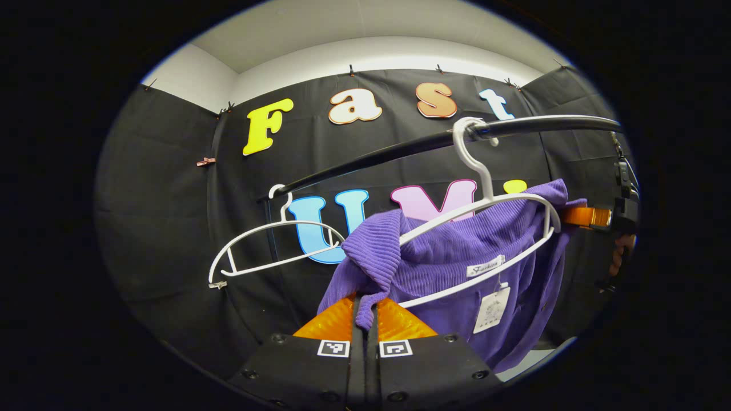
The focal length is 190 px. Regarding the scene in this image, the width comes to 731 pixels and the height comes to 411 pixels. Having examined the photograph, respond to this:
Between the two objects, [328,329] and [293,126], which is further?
[293,126]

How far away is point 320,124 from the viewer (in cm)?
69.2

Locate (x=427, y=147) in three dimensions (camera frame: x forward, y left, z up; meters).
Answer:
(0.156, -0.058, 0.063)

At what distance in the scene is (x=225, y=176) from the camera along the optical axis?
71.2 cm

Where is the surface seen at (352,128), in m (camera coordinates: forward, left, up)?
(0.682, 0.052, 0.363)

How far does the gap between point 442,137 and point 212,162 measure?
1081 mm

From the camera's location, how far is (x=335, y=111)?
69.0 cm

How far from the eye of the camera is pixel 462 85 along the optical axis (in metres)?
0.636

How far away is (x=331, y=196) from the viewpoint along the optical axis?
67.8cm

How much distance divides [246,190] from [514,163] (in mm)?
1240

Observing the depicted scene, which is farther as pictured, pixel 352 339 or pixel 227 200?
pixel 227 200

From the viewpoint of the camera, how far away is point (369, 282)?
0.430ft

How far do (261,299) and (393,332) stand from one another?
2.992 feet

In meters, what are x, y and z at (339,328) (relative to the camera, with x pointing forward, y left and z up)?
(0.083, 0.015, -0.080)

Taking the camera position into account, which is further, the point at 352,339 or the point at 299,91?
the point at 299,91

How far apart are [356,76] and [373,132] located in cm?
41.8

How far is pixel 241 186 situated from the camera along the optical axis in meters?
0.710

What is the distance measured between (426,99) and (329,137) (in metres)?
0.481

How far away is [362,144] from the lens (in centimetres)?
67.8

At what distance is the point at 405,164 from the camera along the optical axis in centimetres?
64.2

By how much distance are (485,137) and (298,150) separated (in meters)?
0.717
